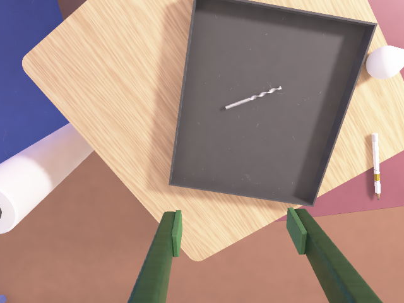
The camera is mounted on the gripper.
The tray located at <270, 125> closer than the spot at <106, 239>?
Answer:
yes
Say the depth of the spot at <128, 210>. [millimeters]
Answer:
roughly 1195 mm
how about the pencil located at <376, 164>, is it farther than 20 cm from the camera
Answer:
yes
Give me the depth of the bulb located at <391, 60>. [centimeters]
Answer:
roughly 31.6 cm
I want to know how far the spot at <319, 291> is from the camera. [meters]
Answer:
roughly 1.337 m
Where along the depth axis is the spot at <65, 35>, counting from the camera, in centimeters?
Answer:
roughly 34.6 cm
